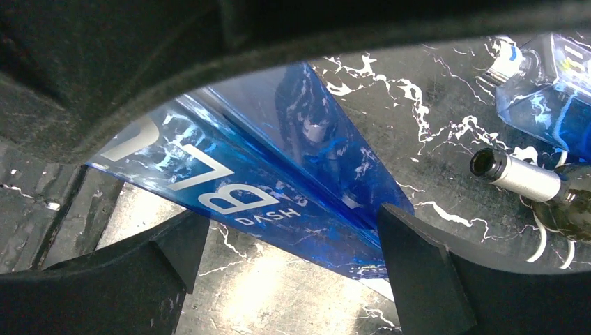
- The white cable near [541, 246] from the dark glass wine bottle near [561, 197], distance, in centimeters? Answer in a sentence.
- That's roughly 5.8 centimetres.
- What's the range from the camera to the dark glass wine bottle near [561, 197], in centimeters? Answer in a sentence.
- The camera is 25.8 centimetres from the dark glass wine bottle near [561, 197].
